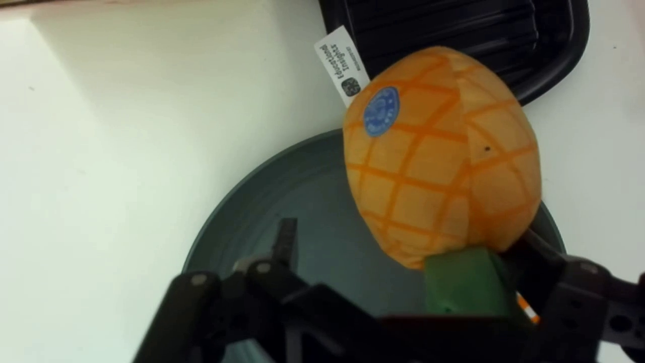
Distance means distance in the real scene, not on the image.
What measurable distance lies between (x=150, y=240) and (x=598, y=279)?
235 millimetres

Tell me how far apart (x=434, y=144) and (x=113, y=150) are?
200 millimetres

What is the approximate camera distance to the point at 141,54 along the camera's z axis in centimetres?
22.4

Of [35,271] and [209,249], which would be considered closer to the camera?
[209,249]

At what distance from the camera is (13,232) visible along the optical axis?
23.3 centimetres

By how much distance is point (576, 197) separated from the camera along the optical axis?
264 mm

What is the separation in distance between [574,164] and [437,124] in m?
0.193

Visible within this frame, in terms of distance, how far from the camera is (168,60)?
0.740 ft

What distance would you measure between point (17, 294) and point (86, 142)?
0.362 feet

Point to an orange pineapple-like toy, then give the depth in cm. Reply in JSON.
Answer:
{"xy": [443, 151], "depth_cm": 12.2}

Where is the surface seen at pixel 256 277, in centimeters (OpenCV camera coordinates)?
(-2.0, 2.8, 11.0)

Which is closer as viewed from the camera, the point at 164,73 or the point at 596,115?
the point at 164,73

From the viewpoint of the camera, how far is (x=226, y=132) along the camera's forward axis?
23.5 cm

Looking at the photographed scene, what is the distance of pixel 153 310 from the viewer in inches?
9.79

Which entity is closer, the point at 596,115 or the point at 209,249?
the point at 209,249

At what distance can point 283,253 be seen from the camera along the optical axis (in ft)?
0.412

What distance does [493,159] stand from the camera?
11.9 cm

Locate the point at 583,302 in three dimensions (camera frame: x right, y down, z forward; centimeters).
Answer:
(6.4, 3.0, 9.1)
